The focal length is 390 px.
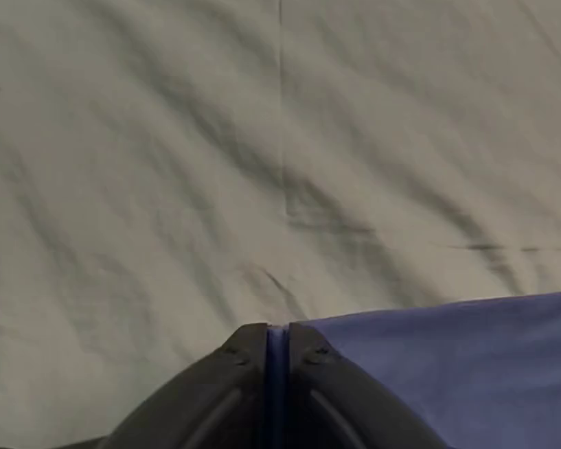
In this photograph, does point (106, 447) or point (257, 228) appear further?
point (257, 228)

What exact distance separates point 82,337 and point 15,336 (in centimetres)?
3.9

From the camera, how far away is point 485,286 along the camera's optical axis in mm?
161

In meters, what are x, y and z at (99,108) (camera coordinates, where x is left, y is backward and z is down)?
(0.111, -0.212, -0.067)

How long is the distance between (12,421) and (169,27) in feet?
0.845

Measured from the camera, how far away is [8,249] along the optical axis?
0.175 m

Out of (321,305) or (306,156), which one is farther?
(306,156)

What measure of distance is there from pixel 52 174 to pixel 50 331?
8.9 centimetres

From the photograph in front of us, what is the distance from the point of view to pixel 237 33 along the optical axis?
234 mm

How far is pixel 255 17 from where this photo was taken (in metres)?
0.241

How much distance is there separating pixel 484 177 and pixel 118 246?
7.33 inches

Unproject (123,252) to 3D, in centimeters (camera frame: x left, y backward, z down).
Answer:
(7.3, -17.4, 1.5)

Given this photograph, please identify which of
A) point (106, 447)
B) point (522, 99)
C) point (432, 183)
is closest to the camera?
point (106, 447)

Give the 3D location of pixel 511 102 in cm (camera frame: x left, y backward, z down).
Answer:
(-14.3, -20.4, -7.1)

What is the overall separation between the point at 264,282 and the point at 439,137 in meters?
0.120

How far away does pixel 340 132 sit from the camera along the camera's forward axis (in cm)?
19.7

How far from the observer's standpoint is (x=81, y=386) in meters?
0.148

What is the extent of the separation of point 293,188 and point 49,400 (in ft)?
0.499

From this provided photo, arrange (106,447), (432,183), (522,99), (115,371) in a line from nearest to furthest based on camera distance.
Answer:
(106,447), (115,371), (432,183), (522,99)

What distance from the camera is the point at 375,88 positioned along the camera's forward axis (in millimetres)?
210

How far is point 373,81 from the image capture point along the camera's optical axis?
213mm

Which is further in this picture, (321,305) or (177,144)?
(177,144)

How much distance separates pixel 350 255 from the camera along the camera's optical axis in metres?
0.170
